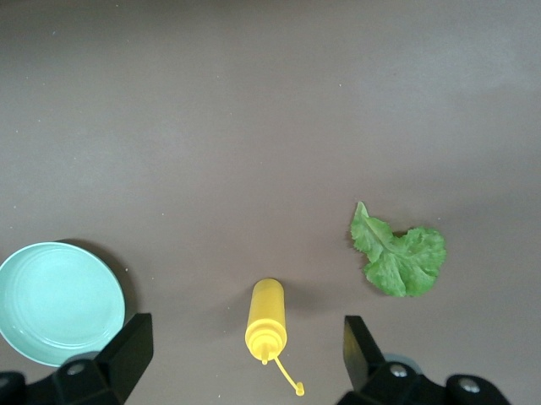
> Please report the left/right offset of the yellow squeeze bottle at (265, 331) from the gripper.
right: 5 mm
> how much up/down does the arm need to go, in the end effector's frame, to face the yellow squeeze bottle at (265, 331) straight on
down: 104 mm
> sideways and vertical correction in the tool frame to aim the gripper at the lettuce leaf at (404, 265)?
right: 212 mm, down: 70 mm
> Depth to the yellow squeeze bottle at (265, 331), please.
about 361 mm
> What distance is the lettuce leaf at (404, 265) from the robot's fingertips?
about 389 mm
